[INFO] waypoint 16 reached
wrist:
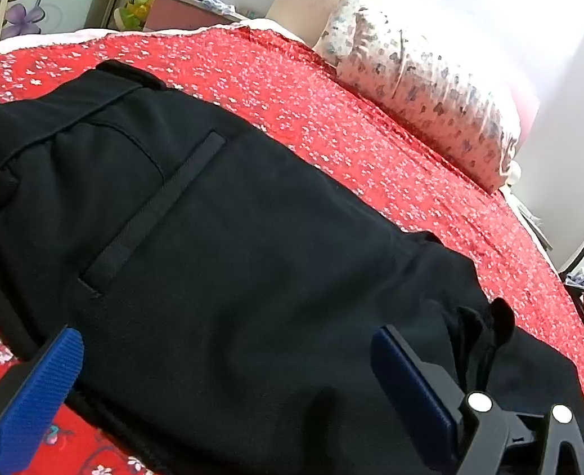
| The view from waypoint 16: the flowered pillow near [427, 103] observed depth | 97.7 cm. |
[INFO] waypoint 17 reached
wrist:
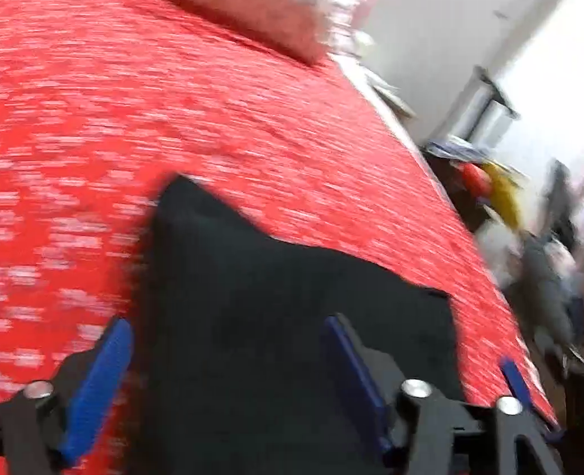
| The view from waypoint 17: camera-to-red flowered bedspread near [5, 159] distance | 19.3 cm. |
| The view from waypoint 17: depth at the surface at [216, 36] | 68.2 cm. |
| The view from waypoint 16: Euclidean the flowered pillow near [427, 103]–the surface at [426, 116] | 4.2 cm. |
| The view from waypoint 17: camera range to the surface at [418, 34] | 174.3 cm. |
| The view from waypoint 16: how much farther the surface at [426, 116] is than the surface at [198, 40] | 40.9 cm. |
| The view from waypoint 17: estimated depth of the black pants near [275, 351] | 18.3 cm. |
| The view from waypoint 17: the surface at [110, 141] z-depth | 27.9 cm. |
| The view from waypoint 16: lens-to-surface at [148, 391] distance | 9.8 cm. |
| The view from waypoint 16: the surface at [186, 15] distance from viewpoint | 126.1 cm. |
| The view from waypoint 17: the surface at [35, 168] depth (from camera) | 20.8 cm. |
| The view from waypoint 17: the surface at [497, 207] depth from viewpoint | 156.8 cm. |
